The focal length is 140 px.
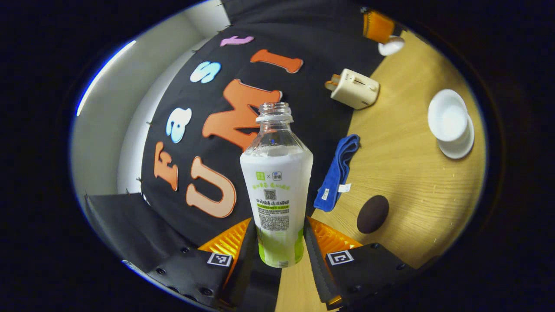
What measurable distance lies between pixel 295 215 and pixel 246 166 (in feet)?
0.21

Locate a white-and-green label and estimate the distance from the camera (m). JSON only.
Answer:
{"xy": [277, 186], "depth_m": 0.098}

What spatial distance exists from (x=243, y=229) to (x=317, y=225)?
72mm

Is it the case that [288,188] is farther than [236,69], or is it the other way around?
[236,69]

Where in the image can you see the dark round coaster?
(373,213)

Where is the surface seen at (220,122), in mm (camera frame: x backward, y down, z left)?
(-644, -205, 286)

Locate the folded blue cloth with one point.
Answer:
[337,172]

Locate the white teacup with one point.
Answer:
[448,115]

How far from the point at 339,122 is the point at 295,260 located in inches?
25.14

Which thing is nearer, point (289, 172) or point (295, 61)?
point (289, 172)

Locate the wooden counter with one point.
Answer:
(403, 182)

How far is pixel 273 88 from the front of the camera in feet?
1.95

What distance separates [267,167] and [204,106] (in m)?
0.79

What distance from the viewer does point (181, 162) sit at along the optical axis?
69.3 centimetres

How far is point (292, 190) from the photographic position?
0.10 metres

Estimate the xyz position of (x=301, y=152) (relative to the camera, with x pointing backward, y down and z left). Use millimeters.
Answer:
(-99, -5, -18)

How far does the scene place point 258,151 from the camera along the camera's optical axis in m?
0.10

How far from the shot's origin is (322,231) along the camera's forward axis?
10.8 cm

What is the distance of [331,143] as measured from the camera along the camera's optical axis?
24.00 inches

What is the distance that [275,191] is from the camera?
0.10 m

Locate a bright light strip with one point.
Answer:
[102, 73]

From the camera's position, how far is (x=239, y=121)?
631mm

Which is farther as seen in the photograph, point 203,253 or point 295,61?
point 295,61
